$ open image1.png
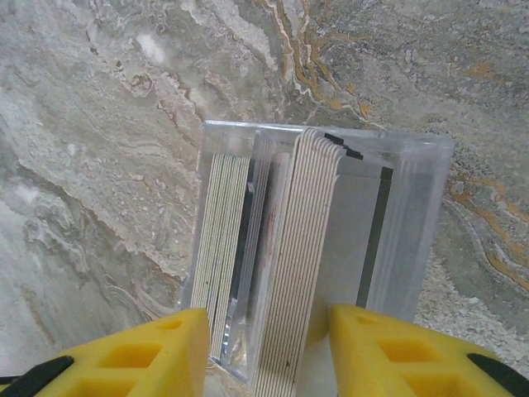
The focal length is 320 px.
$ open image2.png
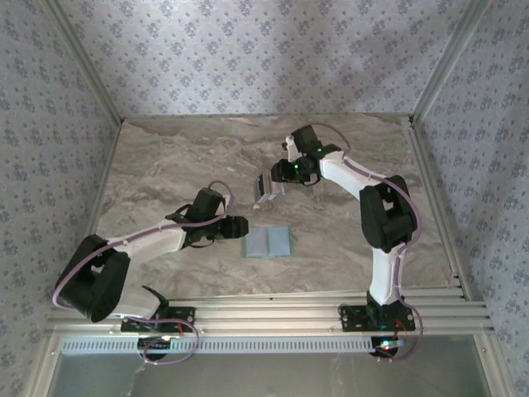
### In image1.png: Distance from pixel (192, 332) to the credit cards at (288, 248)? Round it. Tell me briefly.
It comes to 3 centimetres.

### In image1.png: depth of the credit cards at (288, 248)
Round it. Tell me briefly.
Its depth is about 9 centimetres.

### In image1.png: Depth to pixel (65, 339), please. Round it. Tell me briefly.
Roughly 28 centimetres from the viewpoint.

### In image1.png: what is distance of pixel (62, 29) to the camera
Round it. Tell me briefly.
27 centimetres, roughly.

